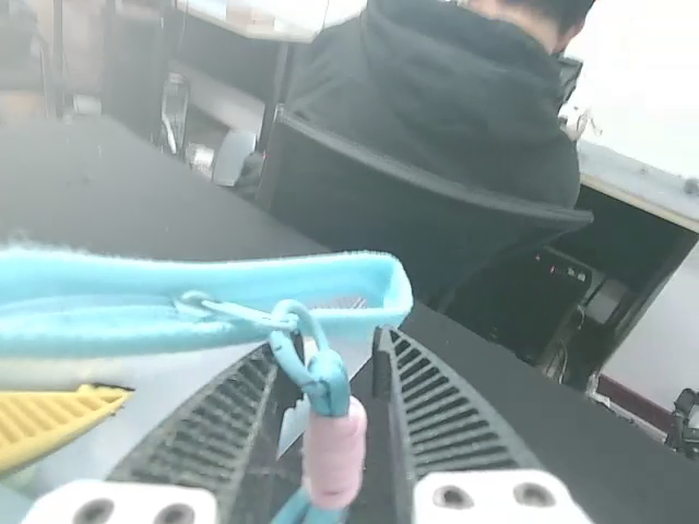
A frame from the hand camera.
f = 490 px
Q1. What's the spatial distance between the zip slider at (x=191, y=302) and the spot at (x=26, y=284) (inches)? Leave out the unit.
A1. 1.5

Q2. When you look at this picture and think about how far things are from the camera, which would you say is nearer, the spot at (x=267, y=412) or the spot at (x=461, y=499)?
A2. spot at (x=461, y=499)

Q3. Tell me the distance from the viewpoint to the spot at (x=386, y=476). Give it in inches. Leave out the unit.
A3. 12.6

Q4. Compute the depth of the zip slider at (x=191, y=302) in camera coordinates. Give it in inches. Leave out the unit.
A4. 5.1

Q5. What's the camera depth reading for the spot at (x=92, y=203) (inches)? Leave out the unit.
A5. 20.1

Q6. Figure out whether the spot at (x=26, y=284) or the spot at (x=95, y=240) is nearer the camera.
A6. spot at (x=26, y=284)

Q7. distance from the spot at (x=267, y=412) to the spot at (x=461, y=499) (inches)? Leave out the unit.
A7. 1.6

